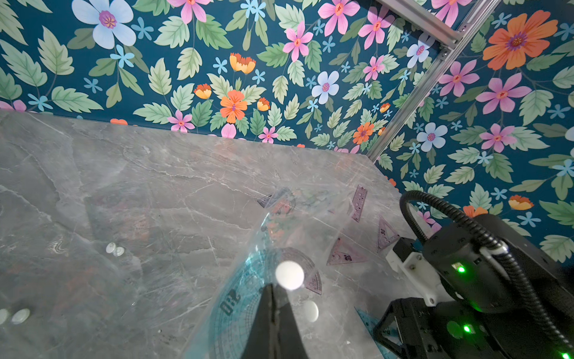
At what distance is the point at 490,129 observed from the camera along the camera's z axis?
54.0cm

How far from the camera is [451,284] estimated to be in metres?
0.183

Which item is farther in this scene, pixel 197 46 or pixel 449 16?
pixel 449 16

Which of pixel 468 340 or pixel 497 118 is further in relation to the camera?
pixel 497 118

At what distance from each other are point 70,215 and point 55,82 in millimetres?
292

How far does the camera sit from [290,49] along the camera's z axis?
486 mm

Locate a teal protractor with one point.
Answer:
(239, 298)

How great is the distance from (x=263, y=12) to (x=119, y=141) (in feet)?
1.276

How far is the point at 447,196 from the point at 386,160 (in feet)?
0.764

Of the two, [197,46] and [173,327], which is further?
[197,46]

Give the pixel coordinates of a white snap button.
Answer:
(289, 275)

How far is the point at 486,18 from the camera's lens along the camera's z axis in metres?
0.550

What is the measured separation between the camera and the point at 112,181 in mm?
339

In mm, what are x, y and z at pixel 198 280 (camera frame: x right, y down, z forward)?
(-110, 132, 281)

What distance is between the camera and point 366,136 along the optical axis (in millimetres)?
766

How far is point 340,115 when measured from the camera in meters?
0.663

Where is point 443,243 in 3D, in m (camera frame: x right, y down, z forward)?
(0.153, 0.055, 0.185)

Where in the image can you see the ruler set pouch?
[310, 223]

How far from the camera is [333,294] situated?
338mm

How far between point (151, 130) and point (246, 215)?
299 millimetres
